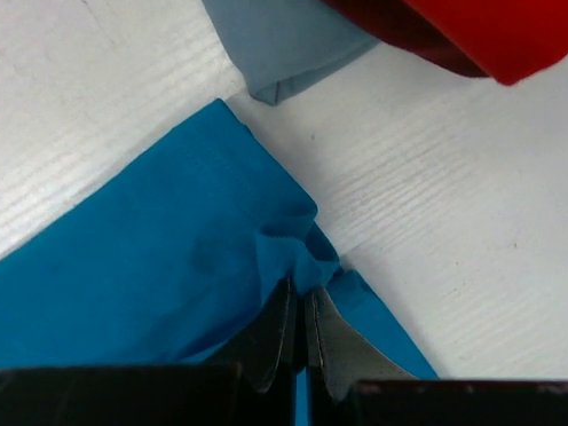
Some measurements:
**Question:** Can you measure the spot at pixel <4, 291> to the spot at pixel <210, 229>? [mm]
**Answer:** About 91 millimetres.

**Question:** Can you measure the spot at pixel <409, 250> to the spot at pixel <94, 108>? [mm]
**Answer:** About 137 millimetres.

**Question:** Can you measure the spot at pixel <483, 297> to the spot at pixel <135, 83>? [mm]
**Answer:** About 169 millimetres.

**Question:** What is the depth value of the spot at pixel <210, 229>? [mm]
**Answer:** Its depth is about 182 millimetres.

